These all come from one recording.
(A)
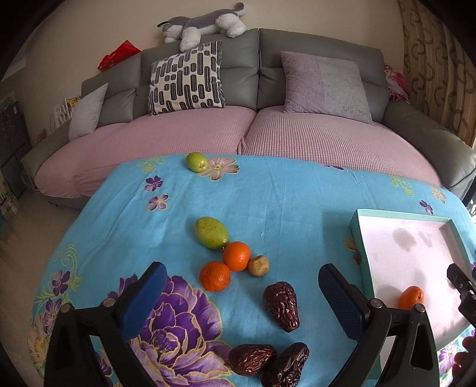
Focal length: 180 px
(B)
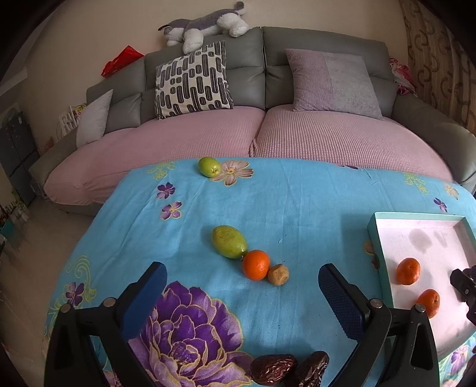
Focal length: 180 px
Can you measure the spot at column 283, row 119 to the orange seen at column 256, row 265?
557 millimeters
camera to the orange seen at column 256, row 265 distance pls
195 millimeters
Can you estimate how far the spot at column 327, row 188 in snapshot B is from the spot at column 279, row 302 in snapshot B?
214 millimeters
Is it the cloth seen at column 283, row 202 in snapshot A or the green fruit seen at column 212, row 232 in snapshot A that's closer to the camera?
The green fruit
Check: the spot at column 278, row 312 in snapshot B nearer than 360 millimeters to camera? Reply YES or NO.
YES
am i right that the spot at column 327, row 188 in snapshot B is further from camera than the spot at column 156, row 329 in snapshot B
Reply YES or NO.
YES
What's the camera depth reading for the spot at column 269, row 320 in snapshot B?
166 millimeters
